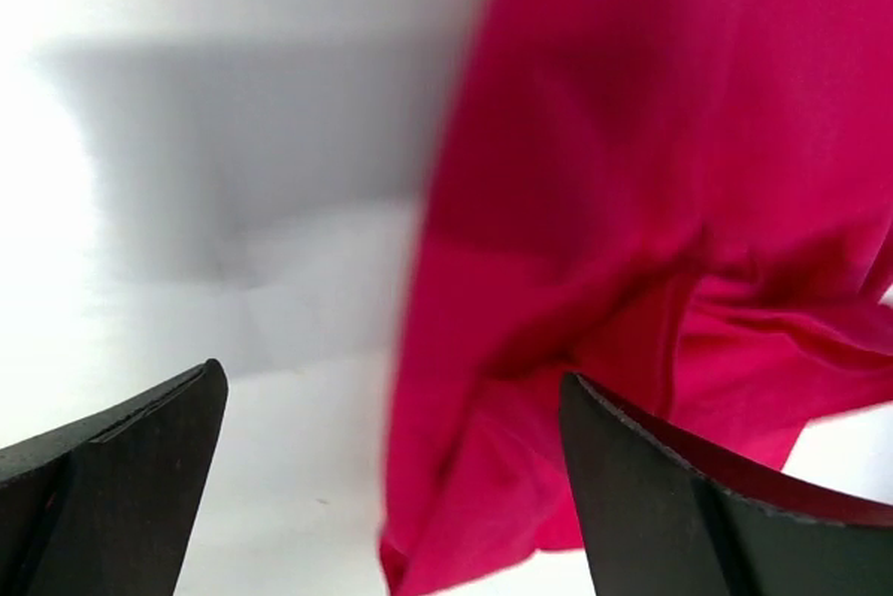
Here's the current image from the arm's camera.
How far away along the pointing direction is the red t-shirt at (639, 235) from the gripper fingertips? 1.8 in.
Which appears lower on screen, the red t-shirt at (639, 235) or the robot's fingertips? The robot's fingertips.
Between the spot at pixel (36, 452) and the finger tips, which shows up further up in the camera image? The finger tips.
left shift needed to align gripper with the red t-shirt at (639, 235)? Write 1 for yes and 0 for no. 0
